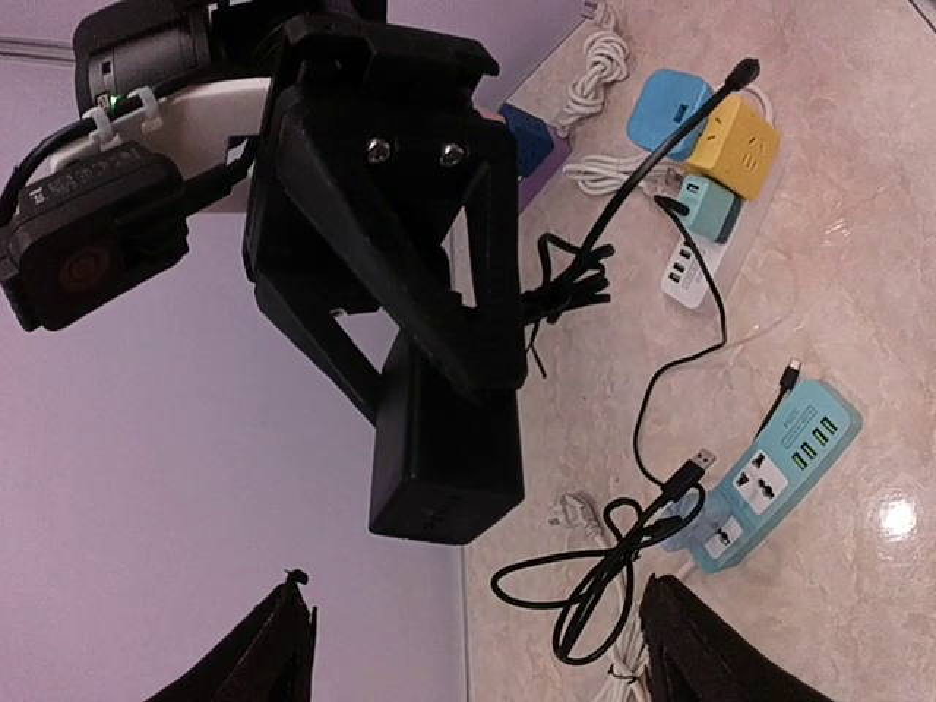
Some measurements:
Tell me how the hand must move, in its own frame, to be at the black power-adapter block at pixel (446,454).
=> left: 0.006 metres, up: 0.021 metres, forward: 0.024 metres
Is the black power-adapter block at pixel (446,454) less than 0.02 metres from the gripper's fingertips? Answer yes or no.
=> no
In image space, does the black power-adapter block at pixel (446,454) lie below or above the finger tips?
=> above
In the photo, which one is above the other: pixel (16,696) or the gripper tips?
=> the gripper tips
